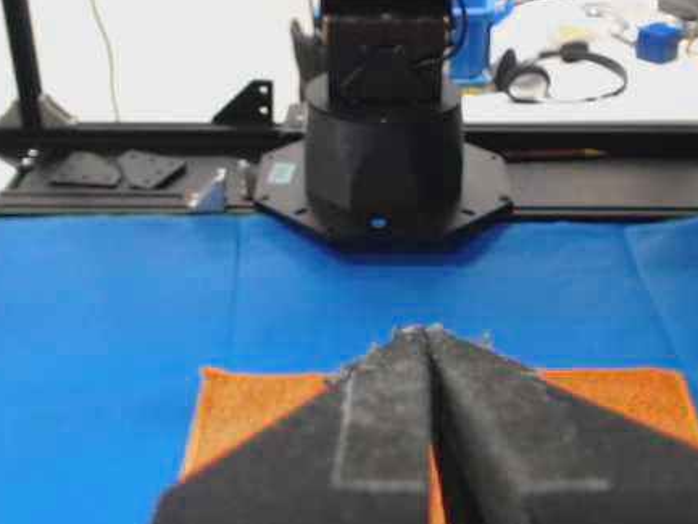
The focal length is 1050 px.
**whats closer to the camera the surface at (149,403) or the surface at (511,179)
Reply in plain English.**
In the depth comparison of the surface at (149,403) and the surface at (511,179), the closer one is the surface at (149,403).

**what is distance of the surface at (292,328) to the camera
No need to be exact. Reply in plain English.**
Along the camera's viewing axis, the surface at (292,328) is 70 cm out.

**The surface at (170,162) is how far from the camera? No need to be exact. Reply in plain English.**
In this image, the depth of the surface at (170,162) is roughly 93 cm.

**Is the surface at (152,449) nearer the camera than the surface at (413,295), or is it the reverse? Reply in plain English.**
Looking at the surface at (152,449) and the surface at (413,295), the camera sits closer to the surface at (152,449).

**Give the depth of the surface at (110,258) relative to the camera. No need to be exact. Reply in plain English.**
From the look of it, the surface at (110,258) is 78 cm from the camera.

